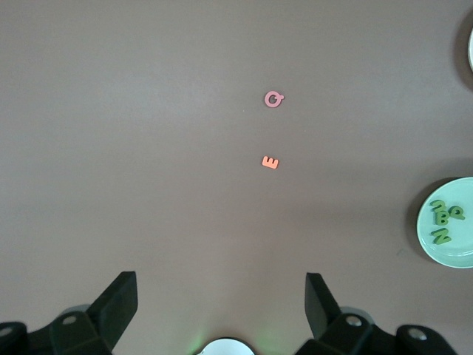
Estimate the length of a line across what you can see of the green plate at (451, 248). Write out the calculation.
Actual span ≈ 17.5 cm
Edges: (444, 184), (444, 265)
Span in the image = 265 − 184 = 81 px
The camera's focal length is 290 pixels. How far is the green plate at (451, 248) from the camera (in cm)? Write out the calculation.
Distance from the camera = focal length × actual span ÷ span in the image = 290 × 17.5 ÷ 81 = 62.7 cm
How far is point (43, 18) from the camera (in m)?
0.604
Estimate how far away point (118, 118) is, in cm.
63.2
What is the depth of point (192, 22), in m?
0.584
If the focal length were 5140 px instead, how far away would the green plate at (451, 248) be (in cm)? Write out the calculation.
Distance from the camera = focal length × actual span ÷ span in the image = 5140 × 17.5 ÷ 81 = 1110.5 cm
